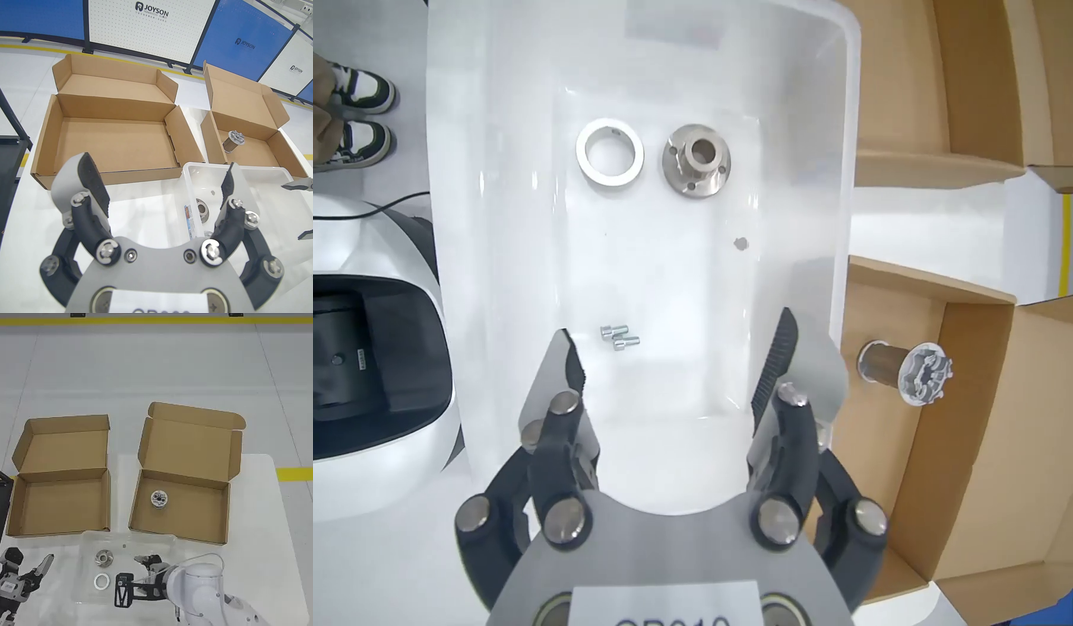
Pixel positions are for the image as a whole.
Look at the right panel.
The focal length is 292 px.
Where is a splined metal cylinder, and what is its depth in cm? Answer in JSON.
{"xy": [907, 366], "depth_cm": 24.7}
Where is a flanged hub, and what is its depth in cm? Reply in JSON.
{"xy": [698, 162], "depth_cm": 21.8}
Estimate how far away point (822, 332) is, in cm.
9.9
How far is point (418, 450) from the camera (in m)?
0.435
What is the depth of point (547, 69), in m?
0.206
